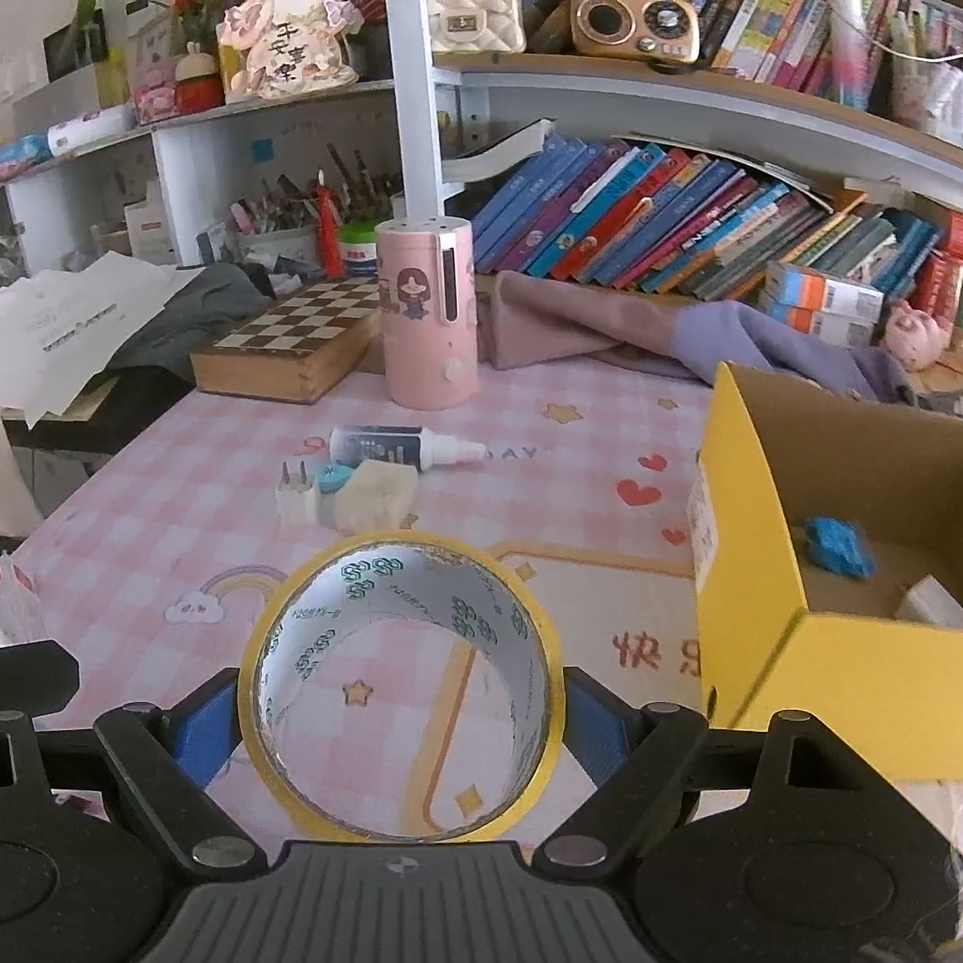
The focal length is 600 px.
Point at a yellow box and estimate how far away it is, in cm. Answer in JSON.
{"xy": [769, 625], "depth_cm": 20.2}
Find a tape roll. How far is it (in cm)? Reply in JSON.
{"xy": [376, 577], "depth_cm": 15.9}
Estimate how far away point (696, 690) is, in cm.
28.8
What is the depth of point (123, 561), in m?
0.404
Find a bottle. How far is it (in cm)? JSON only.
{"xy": [420, 447], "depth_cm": 43.8}
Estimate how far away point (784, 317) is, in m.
0.550
